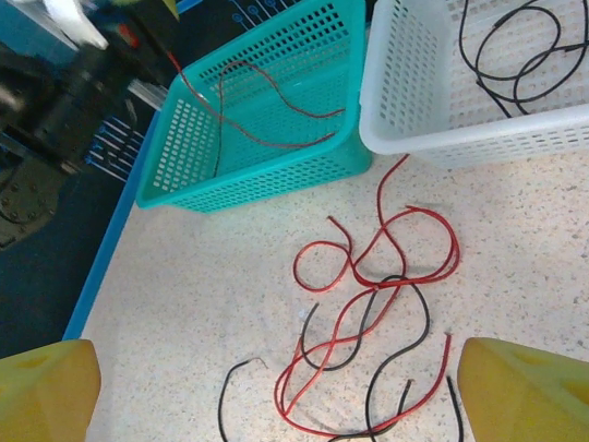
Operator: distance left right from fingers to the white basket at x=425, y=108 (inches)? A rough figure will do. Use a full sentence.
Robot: The left-right offset of the white basket at x=425, y=108 with respect to the end effector is 6 in right.
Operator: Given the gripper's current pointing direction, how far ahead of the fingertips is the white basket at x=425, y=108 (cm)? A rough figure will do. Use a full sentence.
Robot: The approach depth from the fingertips to the white basket at x=425, y=108 is about 38 cm.
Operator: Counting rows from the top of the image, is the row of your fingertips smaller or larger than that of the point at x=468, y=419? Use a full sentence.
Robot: The row number is smaller for the fingertips.
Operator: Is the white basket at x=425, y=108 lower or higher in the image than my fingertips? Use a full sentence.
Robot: In the image, the white basket at x=425, y=108 appears higher than the fingertips.
